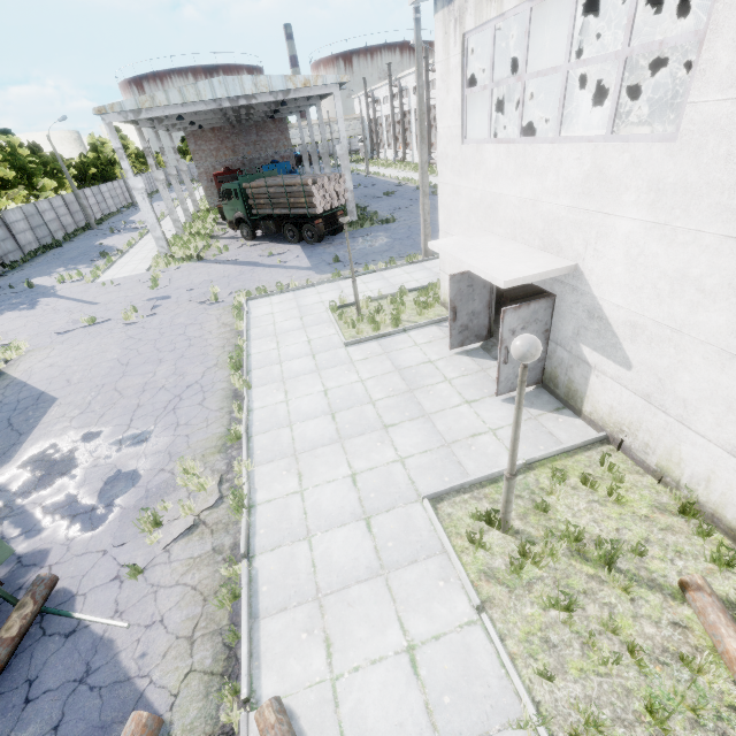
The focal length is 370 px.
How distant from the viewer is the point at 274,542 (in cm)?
616

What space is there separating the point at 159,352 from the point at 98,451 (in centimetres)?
483

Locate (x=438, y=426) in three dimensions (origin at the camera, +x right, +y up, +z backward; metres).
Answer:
(1.53, -1.26, -7.96)

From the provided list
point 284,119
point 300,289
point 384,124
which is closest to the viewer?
point 300,289

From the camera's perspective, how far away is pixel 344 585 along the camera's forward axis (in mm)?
5418

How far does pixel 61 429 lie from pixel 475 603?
422 inches

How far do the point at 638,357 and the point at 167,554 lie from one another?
27.7 ft

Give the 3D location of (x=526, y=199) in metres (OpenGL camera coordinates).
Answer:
(3.22, 3.43, -7.49)

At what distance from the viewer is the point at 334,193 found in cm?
2178

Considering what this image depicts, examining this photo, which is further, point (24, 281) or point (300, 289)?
point (24, 281)

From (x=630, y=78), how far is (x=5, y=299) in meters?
30.7

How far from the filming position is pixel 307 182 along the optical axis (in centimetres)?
2005

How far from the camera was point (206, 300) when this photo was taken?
16516 mm

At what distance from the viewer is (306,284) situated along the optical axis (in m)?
16.2

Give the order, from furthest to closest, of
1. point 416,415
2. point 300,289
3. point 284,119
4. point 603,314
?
point 284,119
point 300,289
point 416,415
point 603,314

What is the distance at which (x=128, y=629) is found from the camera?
530cm

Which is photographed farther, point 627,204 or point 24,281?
point 24,281

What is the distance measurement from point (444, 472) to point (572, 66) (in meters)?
7.03

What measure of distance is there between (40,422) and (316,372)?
25.0 feet

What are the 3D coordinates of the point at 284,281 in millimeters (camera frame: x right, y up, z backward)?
(-3958, 4122, -17469)

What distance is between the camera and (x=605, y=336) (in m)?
6.45

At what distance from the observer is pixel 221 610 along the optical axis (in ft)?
17.6

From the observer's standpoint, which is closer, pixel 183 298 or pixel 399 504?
pixel 399 504
